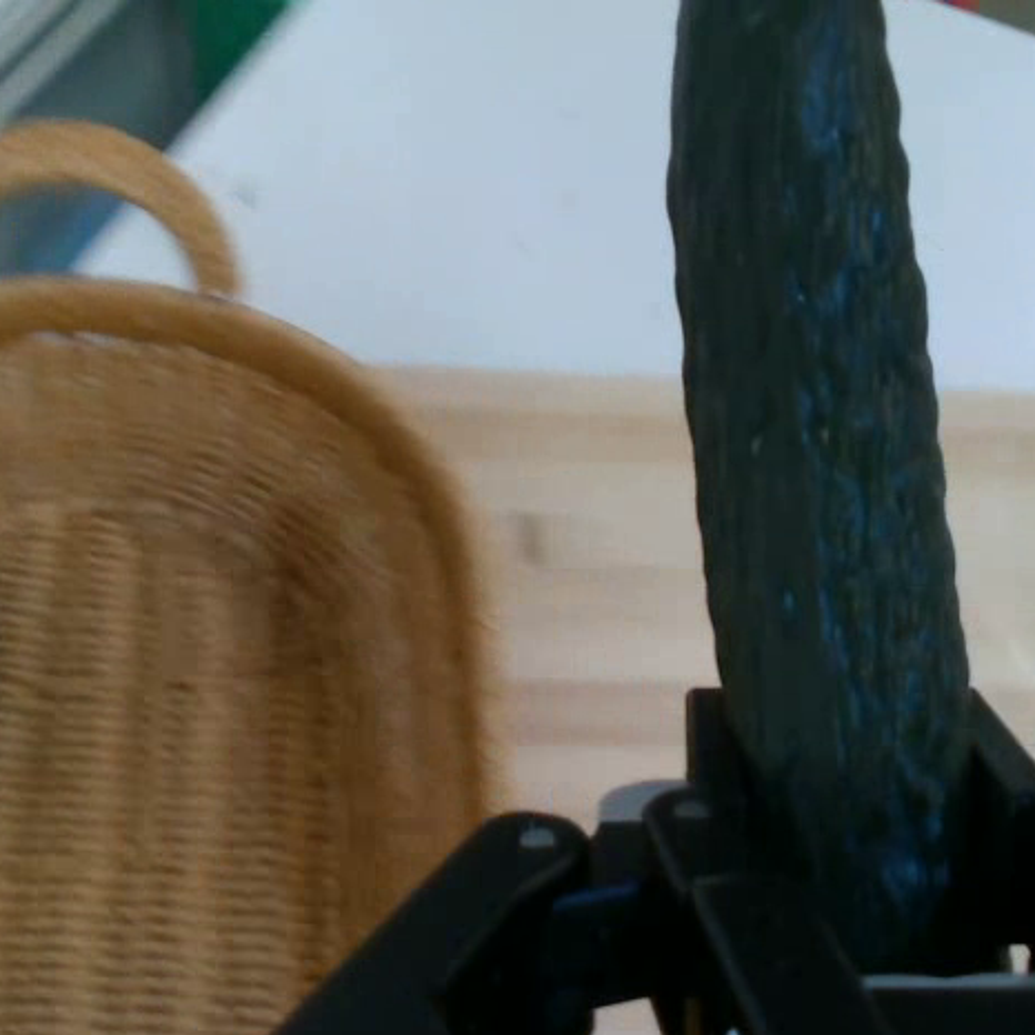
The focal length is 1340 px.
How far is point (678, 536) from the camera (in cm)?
50.9
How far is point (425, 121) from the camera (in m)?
0.603
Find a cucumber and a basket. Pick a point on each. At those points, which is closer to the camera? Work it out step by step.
Cucumber: at (818, 447), depth ≈ 14.7 cm
Basket: at (187, 734), depth ≈ 43.4 cm
Comparison: 14.7 < 43.4
Closer: cucumber
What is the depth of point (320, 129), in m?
0.593
